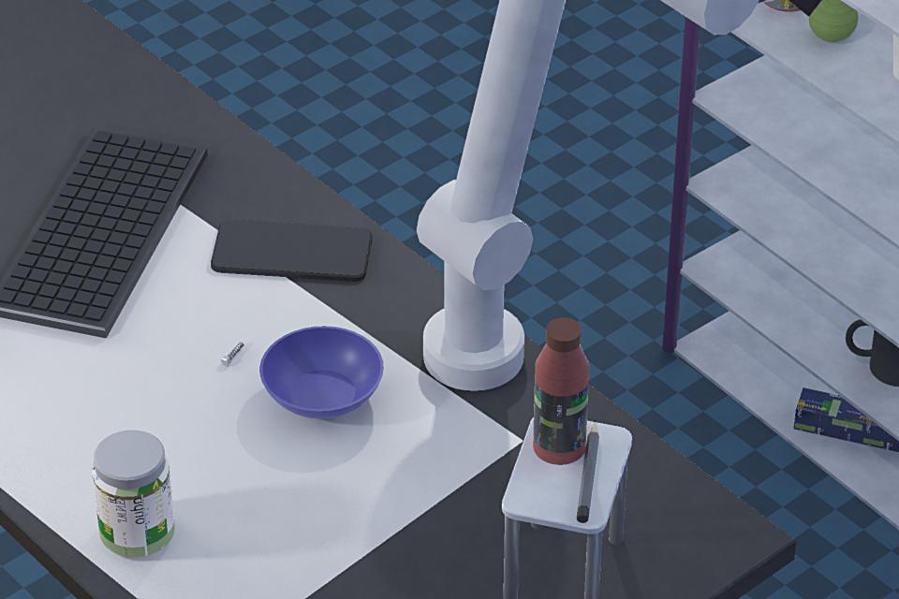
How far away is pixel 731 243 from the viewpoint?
12.997 ft

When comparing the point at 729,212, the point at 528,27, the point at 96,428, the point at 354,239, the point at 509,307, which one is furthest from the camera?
the point at 509,307

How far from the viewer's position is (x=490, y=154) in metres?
2.589

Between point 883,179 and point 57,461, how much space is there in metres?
1.347

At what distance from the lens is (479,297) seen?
2.681 metres

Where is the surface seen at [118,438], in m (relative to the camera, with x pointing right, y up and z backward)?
(-0.300, -0.126, -2.542)

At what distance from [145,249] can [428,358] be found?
0.337 metres

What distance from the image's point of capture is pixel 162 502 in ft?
8.339

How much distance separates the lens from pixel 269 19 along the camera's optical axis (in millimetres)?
4622

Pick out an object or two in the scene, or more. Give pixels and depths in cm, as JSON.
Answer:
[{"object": "phone", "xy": [291, 251], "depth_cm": 288.2}, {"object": "jar", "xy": [133, 493], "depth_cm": 251.5}]

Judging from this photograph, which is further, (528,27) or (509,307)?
(509,307)

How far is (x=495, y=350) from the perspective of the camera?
2.732 meters

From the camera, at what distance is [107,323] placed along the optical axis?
279.3cm

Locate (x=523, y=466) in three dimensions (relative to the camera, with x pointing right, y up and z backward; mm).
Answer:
(66, -147, -2477)

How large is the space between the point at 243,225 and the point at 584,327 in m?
1.228

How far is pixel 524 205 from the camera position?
4268 mm

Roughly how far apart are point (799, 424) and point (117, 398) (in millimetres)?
1412

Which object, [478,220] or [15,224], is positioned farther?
[15,224]
